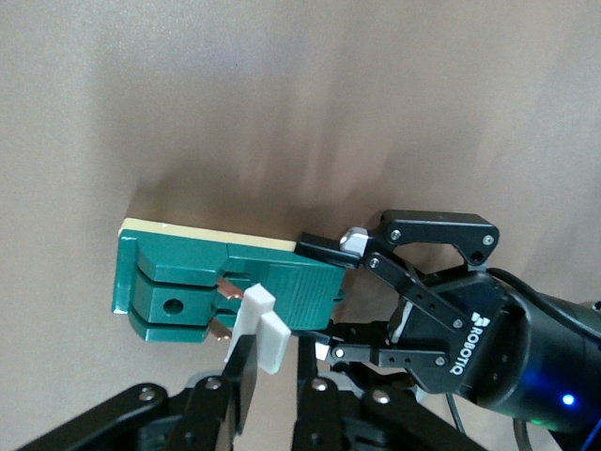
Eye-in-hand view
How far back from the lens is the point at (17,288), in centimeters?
18.8 centimeters
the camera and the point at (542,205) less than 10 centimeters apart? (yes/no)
no
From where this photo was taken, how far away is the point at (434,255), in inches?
9.9 inches
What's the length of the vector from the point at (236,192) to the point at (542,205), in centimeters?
21.8 centimeters
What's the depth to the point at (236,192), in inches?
7.9 inches
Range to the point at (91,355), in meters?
0.213 meters
